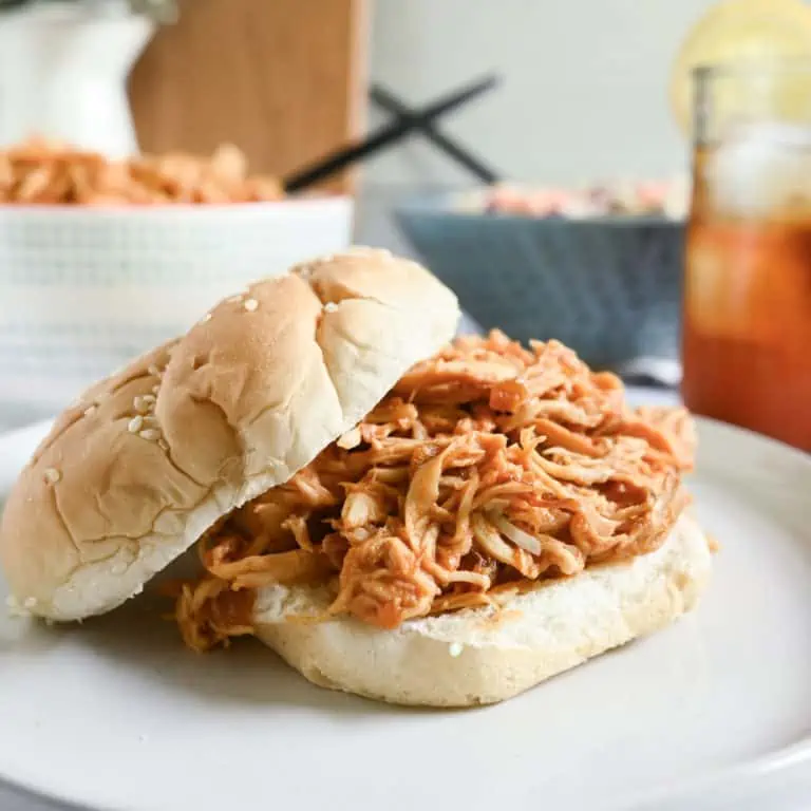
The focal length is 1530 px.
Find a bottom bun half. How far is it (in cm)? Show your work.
Location: (490, 635)
Endpoints: (290, 663), (702, 590)
Size in the image = sqrt((702 - 290)^2 + (663 - 590)^2) = 418 px
True size: about 10.1 cm
Depth = focal length * true size / size in the image = 1530 * 10.1 / 418 = 37.0 cm
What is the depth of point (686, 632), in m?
0.385
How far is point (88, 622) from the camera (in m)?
0.391
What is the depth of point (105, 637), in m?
0.385
